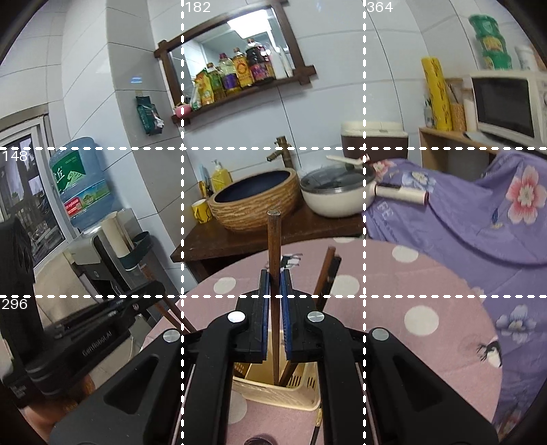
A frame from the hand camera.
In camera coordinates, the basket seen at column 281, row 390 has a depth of 0.156 m.
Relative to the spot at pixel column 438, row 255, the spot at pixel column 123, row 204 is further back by 0.355 m.
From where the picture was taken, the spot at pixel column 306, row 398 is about 0.182 m away.
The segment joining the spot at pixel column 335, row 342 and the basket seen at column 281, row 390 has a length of 0.156 m.
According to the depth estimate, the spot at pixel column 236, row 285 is 0.553 m from the camera.
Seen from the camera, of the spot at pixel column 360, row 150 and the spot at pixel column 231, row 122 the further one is the spot at pixel column 231, row 122.
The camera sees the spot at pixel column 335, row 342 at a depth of 0.063 m.
